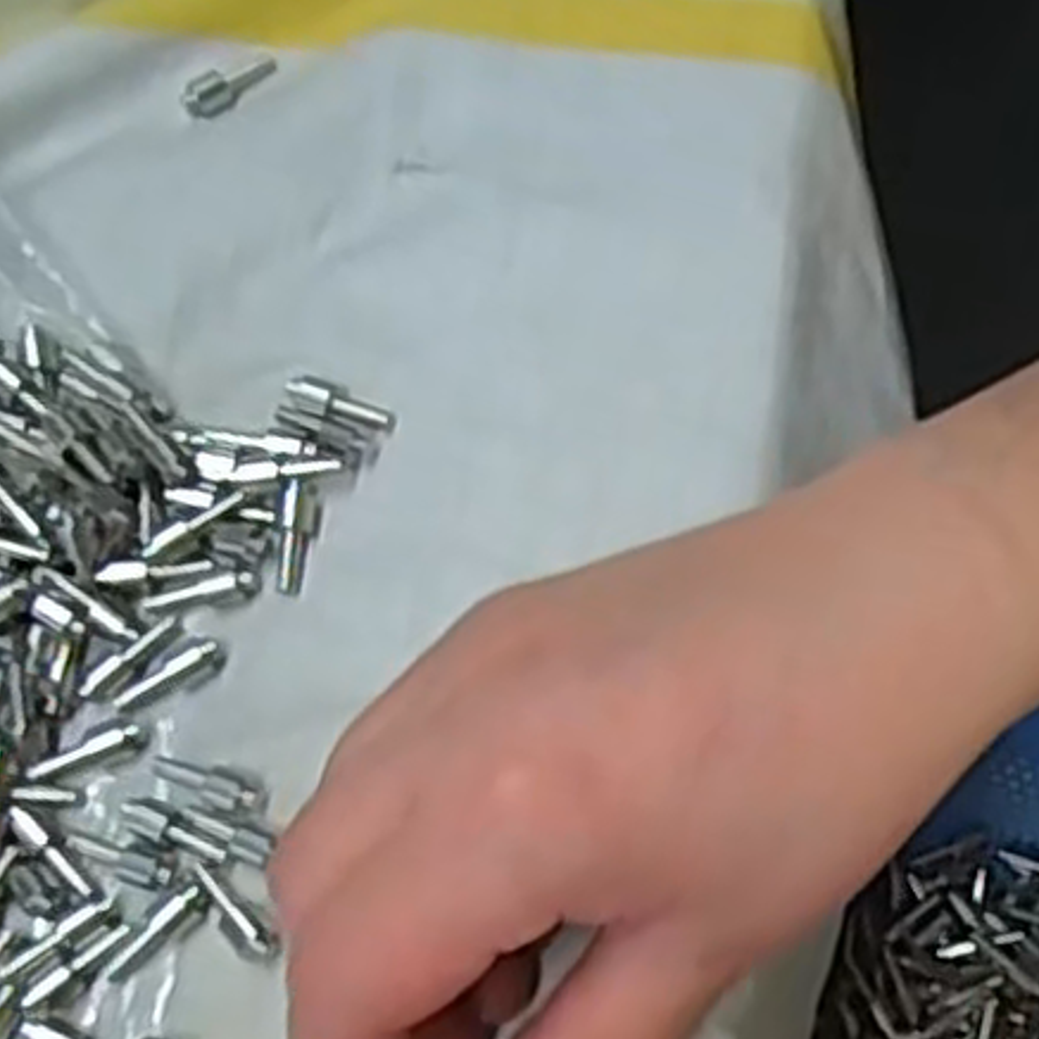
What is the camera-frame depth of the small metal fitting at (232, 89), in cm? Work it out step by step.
Edges: (184, 111), (276, 58)
Real size across the view ≈ 2.4 cm
Size in pixels = √((276 - 184)² + (111 - 58)²) = 106 px
Focal length ≈ 1590 px
Depth = focal length · real size / size in pixels = 1590 · 2.4 / 106 = 36.0 cm
